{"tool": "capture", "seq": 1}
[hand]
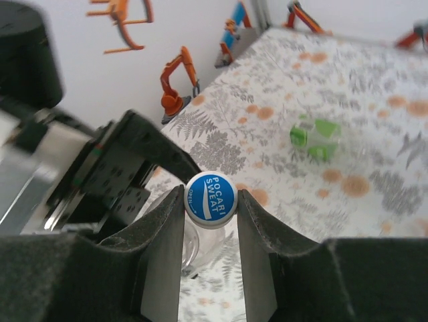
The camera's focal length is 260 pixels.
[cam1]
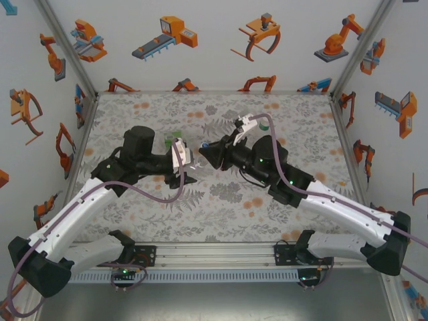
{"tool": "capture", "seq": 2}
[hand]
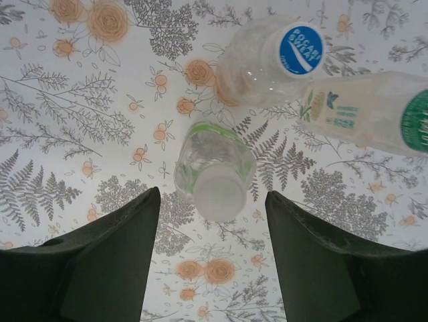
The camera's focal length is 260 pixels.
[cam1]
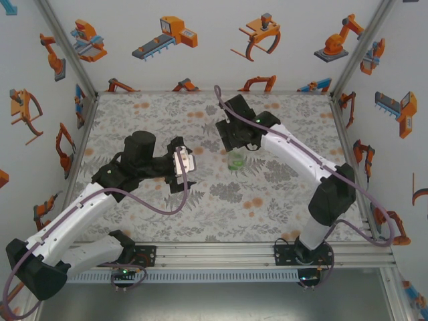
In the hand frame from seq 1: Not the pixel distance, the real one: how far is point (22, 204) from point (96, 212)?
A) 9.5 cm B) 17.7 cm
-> A
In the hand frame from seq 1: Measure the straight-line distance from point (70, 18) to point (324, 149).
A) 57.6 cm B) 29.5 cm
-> A
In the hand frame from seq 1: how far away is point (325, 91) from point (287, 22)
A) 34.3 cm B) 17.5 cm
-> A
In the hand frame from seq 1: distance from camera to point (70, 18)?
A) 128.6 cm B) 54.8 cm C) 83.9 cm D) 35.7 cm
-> B
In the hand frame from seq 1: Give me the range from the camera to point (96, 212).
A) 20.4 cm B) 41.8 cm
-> A
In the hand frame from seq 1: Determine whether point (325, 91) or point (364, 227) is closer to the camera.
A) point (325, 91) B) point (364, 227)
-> B
